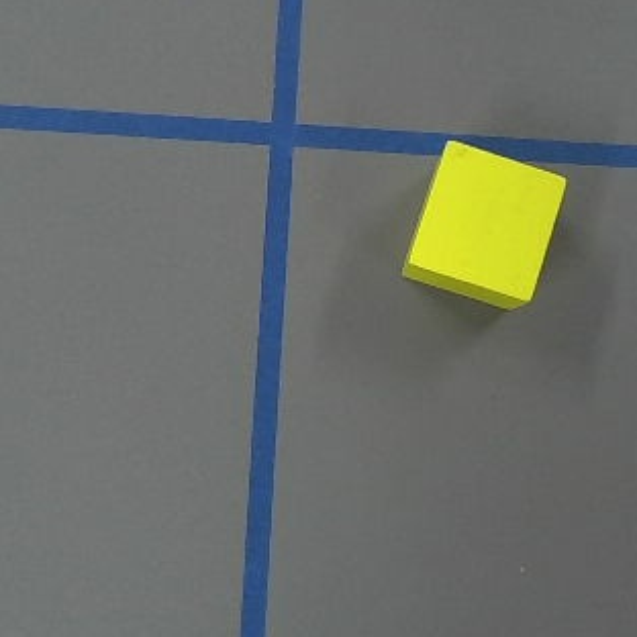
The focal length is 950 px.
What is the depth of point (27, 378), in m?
0.388
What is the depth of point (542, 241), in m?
0.361
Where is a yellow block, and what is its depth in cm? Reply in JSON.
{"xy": [488, 217], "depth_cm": 36.0}
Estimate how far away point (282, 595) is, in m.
0.390
